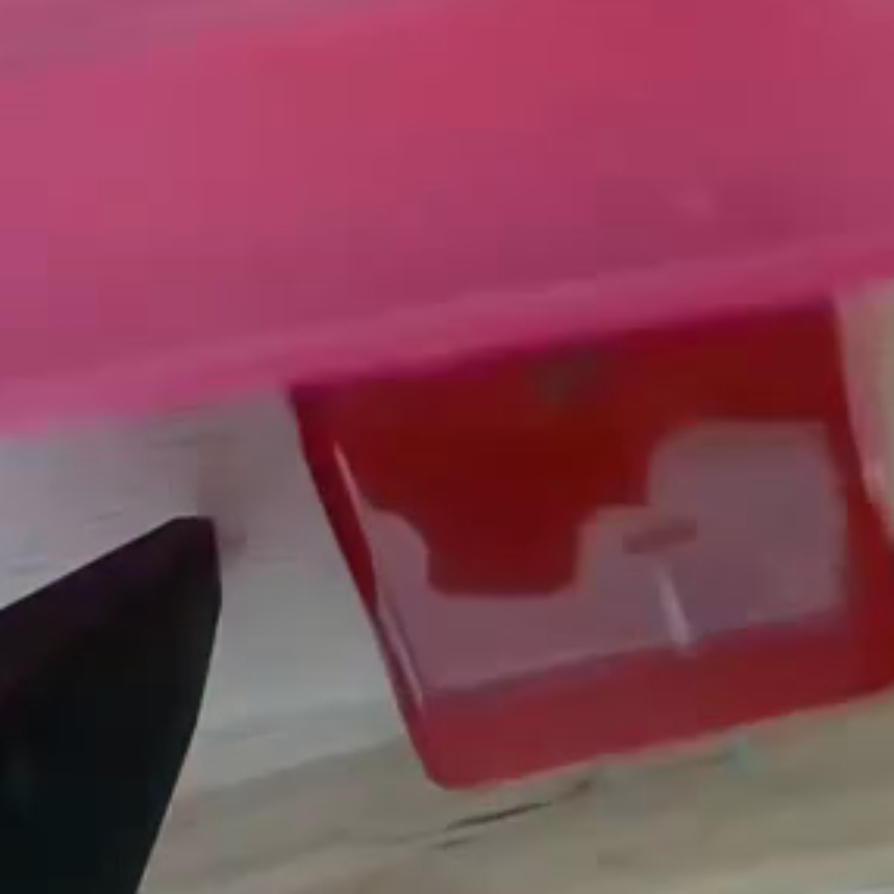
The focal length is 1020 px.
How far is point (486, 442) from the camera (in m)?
0.082
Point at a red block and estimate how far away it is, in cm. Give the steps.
Location: (601, 573)
Edges: (359, 594), (874, 476)
Size in the image = √((874 - 359)² + (594 - 476)²) = 528 px
Physical size ≈ 4.5 cm
Depth = focal length × physical size / size in the image = 1020 × 4.5 / 528 = 8.7 cm
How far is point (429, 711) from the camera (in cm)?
9.1
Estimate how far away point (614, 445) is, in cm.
8.2
